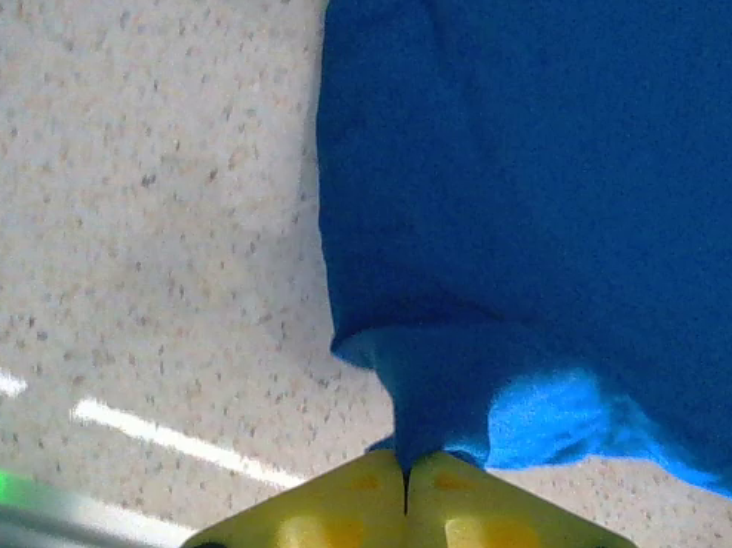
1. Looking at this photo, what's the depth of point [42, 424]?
24.8 cm
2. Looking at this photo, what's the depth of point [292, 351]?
27.4 cm
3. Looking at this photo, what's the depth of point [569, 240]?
26.0 cm
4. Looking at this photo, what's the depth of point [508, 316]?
25.2 cm
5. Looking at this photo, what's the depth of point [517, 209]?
25.5 cm
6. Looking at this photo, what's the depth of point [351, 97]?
24.4 cm
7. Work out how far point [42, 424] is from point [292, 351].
10.8 cm
